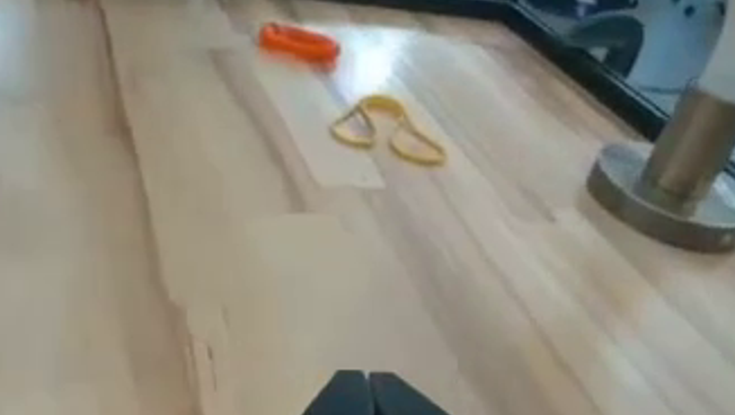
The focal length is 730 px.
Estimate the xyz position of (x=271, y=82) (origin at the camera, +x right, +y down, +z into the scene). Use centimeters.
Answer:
(-6.5, -8.2, 48.9)

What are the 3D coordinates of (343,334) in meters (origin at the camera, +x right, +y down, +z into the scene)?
(-0.010, 0.052, 0.291)

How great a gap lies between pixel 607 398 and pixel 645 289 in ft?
0.34

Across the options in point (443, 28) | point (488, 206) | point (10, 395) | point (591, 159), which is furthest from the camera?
point (443, 28)

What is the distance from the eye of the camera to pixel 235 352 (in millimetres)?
265

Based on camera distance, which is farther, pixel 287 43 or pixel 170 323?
pixel 287 43

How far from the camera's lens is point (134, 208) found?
32.8 centimetres

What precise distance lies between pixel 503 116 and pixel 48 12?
32.6 centimetres

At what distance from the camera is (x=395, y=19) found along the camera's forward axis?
2.211 ft

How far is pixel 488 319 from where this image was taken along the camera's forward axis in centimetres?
32.9

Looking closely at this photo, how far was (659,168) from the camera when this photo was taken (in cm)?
45.7

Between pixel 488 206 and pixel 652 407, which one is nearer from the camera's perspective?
pixel 652 407

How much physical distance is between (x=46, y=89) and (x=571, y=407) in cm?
31.8

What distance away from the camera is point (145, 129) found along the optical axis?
0.39 metres

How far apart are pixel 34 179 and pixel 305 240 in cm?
12.8

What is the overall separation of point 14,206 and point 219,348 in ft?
0.39

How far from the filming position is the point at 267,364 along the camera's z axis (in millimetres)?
264

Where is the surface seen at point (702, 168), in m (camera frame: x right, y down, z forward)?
(0.194, -0.021, 0.445)

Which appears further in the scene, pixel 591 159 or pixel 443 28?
pixel 443 28

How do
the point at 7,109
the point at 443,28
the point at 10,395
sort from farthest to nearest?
the point at 443,28 → the point at 7,109 → the point at 10,395

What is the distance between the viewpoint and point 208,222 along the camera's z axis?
1.101 feet

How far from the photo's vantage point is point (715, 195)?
466 mm

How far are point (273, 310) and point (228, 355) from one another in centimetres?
3.6
